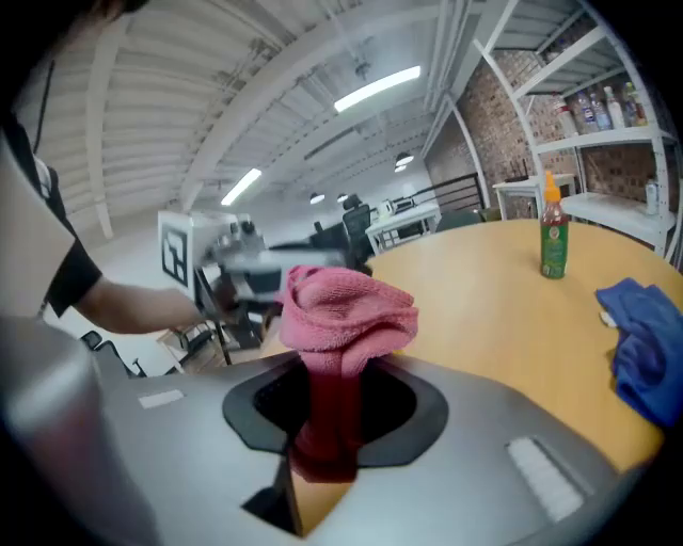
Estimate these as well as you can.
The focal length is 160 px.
Question: Quick one: depth of the pink cloth at 347,310?
A) 0.26 m
B) 0.08 m
C) 0.18 m
D) 0.12 m
Answer: B)

Question: Estimate the distance that separates the spot at pixel 280,149 and the pink cloth at 347,310.
A) 4.18 m
B) 8.98 m
C) 1.94 m
Answer: A)

Question: Depth estimate for the spot at pixel 354,139, please.
A) 1.87 m
B) 1.11 m
C) 3.14 m
D) 5.28 m
Answer: C)

Question: Tell me the distance from the viewpoint to the spot at pixel 424,315.
A) 0.27 m
B) 0.56 m
Answer: A)

Question: What is the distance between the camera and the spot at pixel 255,157?
A) 2.81 m
B) 6.09 m
C) 1.29 m
D) 0.60 m
Answer: A)

